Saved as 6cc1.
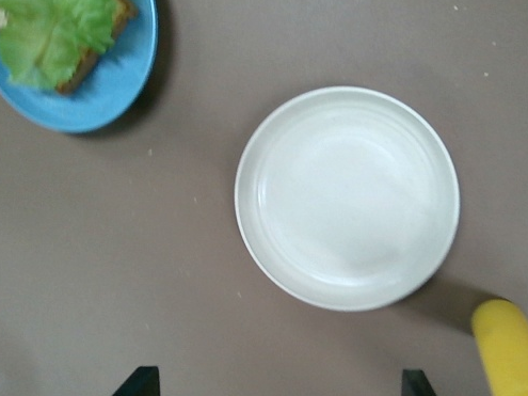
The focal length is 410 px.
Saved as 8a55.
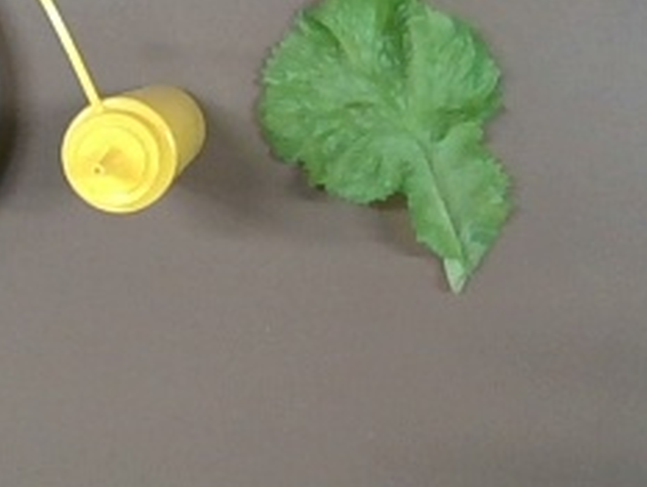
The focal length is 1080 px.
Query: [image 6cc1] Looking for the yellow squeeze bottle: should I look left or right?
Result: right
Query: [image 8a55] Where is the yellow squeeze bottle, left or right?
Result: left
